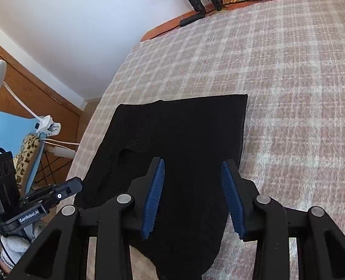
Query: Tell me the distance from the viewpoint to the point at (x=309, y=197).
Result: 11.6 centimetres
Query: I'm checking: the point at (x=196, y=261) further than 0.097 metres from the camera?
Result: Yes
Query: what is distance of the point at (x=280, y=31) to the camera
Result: 20.3 centimetres
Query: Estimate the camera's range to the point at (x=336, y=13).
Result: 14.5 centimetres
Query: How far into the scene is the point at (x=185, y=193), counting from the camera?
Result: 18.6 centimetres
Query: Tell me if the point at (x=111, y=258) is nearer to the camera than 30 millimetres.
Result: No
